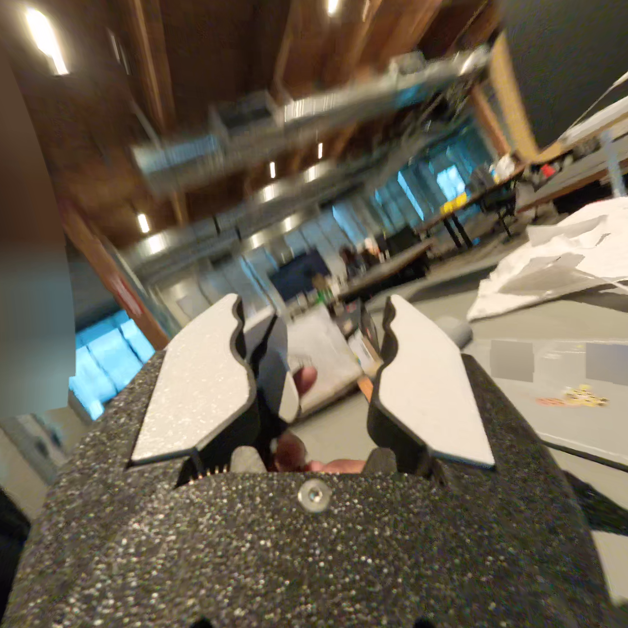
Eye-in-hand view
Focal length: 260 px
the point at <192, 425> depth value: 0.07 meters
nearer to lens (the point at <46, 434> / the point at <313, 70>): the point at <46, 434>
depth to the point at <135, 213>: 3.82 meters
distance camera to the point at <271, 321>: 0.18 meters
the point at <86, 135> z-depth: 2.61 meters
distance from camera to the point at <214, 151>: 2.65 meters
